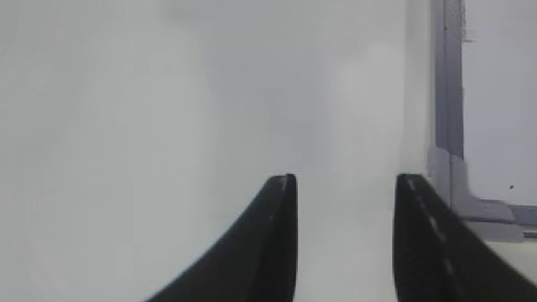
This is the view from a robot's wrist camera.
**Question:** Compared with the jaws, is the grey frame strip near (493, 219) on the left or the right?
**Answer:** right

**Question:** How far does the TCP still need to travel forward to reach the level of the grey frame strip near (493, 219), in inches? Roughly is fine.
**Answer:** about 5 inches

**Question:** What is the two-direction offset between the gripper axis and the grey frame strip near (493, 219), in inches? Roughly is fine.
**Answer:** right: 3 inches; down: 4 inches

